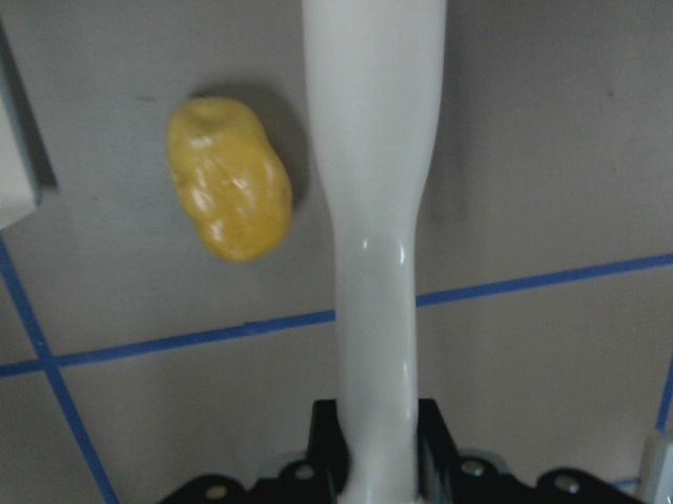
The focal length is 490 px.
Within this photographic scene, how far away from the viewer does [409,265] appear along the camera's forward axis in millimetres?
138

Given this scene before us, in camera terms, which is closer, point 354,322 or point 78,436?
point 354,322

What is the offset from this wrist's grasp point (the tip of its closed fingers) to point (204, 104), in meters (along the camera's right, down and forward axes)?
(-0.083, -0.136, 0.094)

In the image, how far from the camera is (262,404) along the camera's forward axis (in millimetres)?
374

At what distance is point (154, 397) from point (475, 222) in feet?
0.868

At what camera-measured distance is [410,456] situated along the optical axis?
0.137m

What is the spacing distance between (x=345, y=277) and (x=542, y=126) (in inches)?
9.06

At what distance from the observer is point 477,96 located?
0.296 meters

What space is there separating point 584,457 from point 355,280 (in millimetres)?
423

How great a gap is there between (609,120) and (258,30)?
22.6 cm

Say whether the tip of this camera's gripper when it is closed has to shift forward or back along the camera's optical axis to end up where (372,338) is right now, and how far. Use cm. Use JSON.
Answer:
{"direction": "back", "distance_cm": 2.6}

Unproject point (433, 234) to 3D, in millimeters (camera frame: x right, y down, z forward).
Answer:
(62, -10, 331)

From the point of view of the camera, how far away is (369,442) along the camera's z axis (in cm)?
13.5

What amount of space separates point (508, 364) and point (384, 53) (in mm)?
323

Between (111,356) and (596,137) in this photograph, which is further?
(111,356)

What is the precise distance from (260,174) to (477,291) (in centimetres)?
18.6

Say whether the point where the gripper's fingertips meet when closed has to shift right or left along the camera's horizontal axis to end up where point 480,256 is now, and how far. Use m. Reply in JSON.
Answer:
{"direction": "right", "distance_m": 0.086}

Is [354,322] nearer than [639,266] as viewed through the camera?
Yes

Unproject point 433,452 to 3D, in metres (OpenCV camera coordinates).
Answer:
(0.024, 0.053, 0.126)

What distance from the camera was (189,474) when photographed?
0.394 m

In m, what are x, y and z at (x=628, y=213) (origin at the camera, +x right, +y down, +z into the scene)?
(0.202, -0.025, 0.344)

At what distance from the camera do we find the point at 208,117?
250 mm

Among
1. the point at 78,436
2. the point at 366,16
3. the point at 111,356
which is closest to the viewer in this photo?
the point at 366,16

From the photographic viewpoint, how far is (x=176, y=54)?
0.870 feet

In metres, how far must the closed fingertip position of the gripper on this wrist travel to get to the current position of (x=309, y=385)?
0.220

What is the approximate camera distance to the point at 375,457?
0.440 feet

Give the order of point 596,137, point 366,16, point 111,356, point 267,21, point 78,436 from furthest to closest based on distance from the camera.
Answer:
point 78,436 → point 111,356 → point 596,137 → point 267,21 → point 366,16
